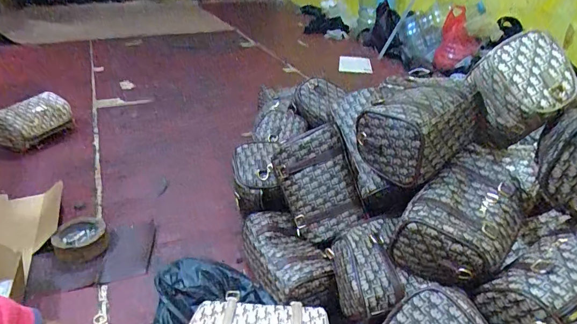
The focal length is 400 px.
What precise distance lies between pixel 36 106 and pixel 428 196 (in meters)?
1.247

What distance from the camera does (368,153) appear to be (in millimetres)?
693

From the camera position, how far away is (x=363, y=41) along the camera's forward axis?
2.794 meters

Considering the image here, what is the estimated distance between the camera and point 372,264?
0.618 meters

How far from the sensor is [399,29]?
2.687 metres

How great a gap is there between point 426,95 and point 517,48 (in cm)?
16.1

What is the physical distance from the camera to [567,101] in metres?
0.643

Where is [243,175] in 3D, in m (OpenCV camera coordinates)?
(-0.093, 0.027, 0.823)

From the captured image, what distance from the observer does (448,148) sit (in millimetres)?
657

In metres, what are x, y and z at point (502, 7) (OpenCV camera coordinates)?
(1.201, -0.868, 2.250)

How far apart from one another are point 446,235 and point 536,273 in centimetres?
12.0

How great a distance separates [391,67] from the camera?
8.804 feet

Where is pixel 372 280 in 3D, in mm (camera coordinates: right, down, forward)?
(127, 180, 609)

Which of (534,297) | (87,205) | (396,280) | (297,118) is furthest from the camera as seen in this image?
(87,205)

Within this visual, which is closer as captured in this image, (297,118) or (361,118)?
(361,118)

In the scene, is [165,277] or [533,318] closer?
[533,318]

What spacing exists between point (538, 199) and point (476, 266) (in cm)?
26.0

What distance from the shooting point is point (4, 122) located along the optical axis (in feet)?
3.879

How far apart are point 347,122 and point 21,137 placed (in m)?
0.993

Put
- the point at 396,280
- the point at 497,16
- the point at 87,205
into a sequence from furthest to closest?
the point at 497,16
the point at 87,205
the point at 396,280

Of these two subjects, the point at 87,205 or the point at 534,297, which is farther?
the point at 87,205

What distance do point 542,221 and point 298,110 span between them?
1.871ft

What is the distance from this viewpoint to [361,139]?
2.267 ft
